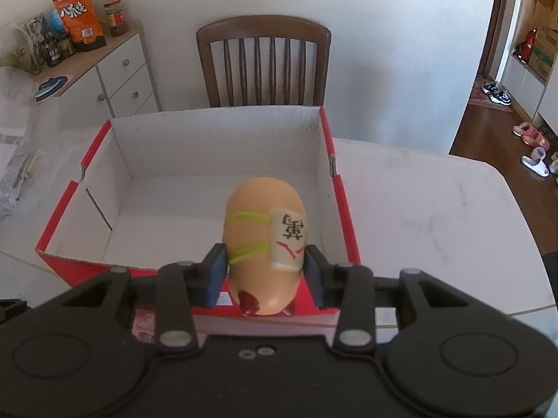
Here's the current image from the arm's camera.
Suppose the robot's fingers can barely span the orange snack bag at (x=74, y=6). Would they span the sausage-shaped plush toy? yes
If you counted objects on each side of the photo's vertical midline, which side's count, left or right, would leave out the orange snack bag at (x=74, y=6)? right
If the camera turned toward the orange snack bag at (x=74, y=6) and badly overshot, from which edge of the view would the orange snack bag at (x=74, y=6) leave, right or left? right
